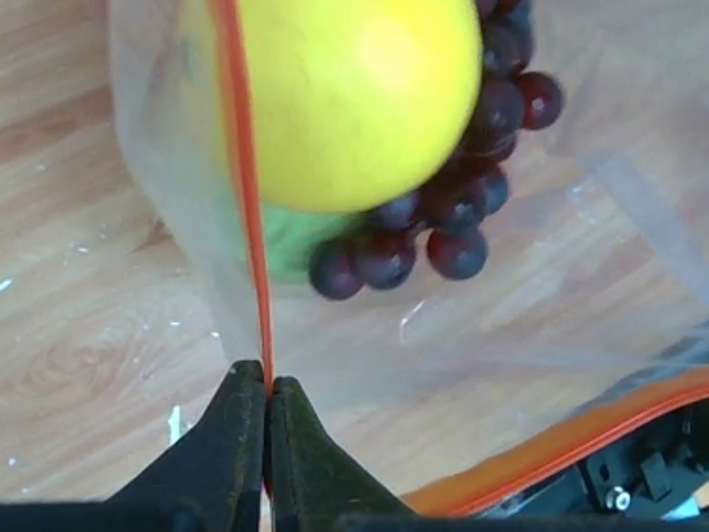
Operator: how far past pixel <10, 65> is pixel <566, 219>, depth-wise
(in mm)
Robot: 143 millimeters
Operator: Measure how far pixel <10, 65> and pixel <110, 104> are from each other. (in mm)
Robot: 45 millimeters
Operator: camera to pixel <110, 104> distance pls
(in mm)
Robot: 326 millimeters
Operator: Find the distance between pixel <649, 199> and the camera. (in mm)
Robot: 475 millimeters
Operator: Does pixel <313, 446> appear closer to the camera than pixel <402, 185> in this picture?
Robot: Yes
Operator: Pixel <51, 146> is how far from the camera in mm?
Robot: 315 millimeters
